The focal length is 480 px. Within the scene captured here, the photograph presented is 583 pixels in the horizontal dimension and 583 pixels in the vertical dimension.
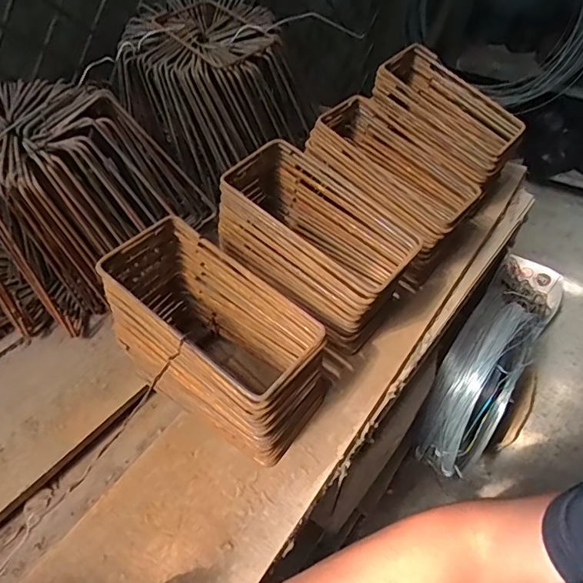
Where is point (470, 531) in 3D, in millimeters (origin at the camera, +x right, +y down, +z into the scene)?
(122, 163, 326)

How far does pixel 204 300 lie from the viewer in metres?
0.53

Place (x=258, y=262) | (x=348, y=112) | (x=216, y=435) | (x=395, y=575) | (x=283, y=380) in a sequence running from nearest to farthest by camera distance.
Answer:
(x=395, y=575) → (x=283, y=380) → (x=216, y=435) → (x=258, y=262) → (x=348, y=112)

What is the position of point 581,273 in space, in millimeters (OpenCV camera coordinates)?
(1209, -75, 2000)

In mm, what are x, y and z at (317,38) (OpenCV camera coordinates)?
(73, -716, 1353)

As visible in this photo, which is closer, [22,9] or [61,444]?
[61,444]

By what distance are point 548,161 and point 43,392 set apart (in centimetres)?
218.8

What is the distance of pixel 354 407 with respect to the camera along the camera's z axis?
49.6cm

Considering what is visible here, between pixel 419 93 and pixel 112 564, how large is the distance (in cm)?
68.8

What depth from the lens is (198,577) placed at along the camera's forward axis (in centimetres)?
39.4

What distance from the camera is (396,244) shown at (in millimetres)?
514

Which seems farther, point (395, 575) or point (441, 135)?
point (441, 135)

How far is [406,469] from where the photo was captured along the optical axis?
1.42m

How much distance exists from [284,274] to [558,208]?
2119mm

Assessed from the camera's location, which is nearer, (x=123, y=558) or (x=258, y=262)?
(x=123, y=558)

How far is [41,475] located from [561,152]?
2.24 m

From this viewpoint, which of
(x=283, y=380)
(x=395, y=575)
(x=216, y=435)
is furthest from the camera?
(x=216, y=435)

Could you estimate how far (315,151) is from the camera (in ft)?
1.86

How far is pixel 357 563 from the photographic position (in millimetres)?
322

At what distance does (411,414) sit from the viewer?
0.67 metres

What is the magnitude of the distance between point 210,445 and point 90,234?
9.84 inches

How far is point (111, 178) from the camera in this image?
1.629 ft

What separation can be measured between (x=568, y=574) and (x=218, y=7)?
739 mm
